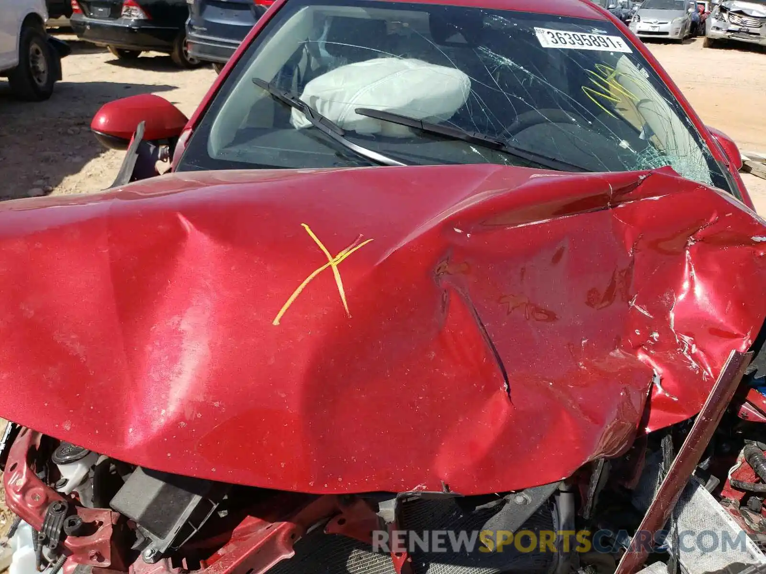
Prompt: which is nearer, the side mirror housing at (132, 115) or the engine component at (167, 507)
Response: The engine component.

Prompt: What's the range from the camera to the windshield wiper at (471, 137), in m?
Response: 2.24 metres.

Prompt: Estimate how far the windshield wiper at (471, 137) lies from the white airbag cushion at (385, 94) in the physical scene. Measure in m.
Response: 0.24 metres.

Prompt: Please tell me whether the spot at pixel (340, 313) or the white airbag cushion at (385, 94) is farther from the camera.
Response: The white airbag cushion at (385, 94).

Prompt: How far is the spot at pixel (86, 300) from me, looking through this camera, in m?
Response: 1.62 metres.

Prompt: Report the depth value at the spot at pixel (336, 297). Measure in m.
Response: 1.64 metres.

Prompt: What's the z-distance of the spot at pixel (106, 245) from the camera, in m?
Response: 1.67 metres.

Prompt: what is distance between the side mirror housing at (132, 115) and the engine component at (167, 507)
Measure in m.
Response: 1.24 metres.

